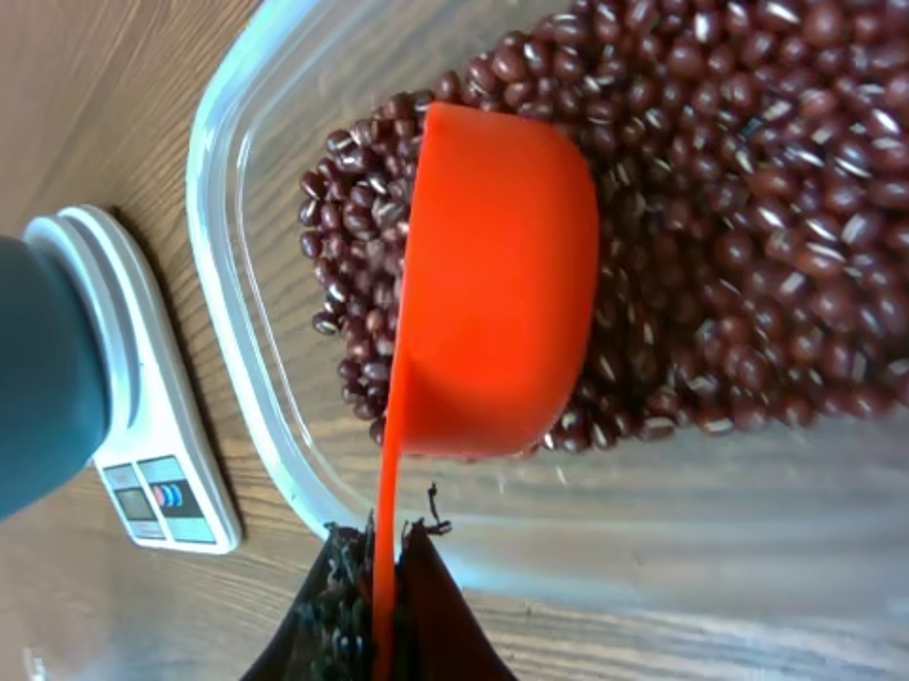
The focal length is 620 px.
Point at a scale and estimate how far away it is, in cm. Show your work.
Position in the image: (156, 462)
Opposite edges: (67, 208), (185, 551)
Apparent span = sqrt((185 - 67)^2 + (551 - 208)^2) = 363 px
Physical span ≈ 21.5 cm
Distance = focal length * physical span / apparent span = 620 * 21.5 / 363 = 36.7 cm
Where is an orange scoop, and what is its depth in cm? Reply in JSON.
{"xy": [504, 214], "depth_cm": 9.7}
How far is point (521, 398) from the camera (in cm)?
9.9
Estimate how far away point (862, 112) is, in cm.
9.7
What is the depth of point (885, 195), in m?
0.095
